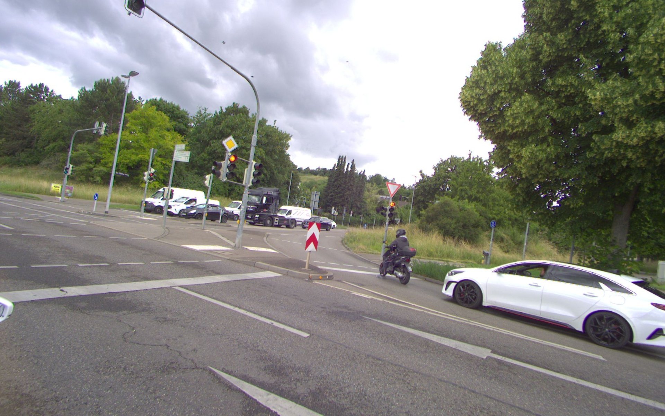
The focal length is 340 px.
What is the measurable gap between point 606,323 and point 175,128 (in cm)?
6737

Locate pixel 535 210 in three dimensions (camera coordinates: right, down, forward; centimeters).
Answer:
(709, -24, 1205)

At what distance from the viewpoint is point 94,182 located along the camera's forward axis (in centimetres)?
4581

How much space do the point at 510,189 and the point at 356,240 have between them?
44.7 feet

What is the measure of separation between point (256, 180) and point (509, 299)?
876 centimetres

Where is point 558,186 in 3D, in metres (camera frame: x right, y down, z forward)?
(7.06, -0.93, 10.77)

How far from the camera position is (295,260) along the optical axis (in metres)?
10.9

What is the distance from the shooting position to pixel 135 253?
862cm

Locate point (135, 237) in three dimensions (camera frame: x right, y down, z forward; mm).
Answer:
(-6878, 666, 11873)

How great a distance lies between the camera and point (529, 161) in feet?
30.6

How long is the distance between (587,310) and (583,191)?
6753 millimetres

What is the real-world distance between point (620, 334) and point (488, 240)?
23088mm

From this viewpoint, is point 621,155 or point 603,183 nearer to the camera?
point 621,155

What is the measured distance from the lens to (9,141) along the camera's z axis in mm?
57285

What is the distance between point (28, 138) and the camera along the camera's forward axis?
183 ft

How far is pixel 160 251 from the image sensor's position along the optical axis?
958 cm

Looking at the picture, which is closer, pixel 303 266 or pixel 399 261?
pixel 303 266

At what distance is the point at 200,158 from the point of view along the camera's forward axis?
55190 millimetres

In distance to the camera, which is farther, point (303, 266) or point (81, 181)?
point (81, 181)

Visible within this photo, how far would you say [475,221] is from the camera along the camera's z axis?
87.1ft

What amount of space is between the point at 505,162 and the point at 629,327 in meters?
7.49

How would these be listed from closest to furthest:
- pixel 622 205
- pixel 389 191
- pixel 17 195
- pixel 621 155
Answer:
pixel 621 155, pixel 622 205, pixel 389 191, pixel 17 195

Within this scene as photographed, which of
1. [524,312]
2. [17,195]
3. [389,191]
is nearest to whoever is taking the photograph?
[524,312]
